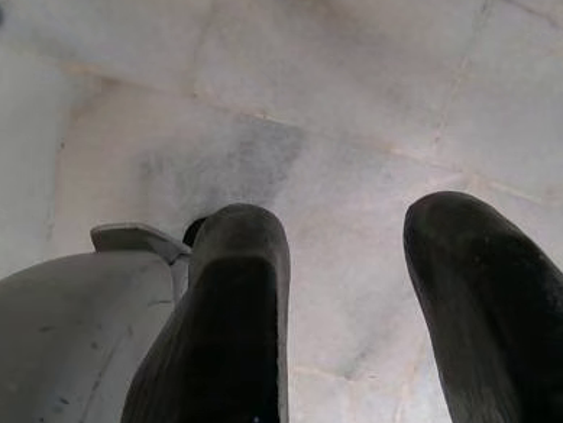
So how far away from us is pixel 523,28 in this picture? 61.5 centimeters
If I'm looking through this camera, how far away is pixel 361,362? 63.3 centimeters
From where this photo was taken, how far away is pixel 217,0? 61.2 centimeters
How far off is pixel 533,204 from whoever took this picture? 62.3 centimeters
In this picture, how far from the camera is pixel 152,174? 62.4 centimeters
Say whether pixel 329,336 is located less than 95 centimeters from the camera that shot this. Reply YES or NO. YES
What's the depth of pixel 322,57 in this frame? 61.4 centimeters
